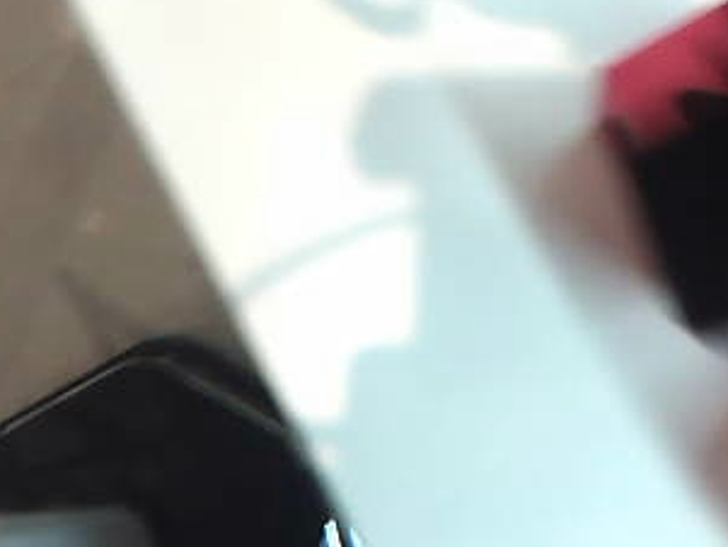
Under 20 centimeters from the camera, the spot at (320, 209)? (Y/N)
N
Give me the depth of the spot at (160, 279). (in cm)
108.5 centimeters
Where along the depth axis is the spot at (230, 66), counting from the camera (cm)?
30.8 centimeters
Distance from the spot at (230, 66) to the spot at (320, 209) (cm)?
4.8 centimeters
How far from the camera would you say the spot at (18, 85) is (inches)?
44.5 inches
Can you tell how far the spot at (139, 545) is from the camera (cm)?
88.9 centimeters
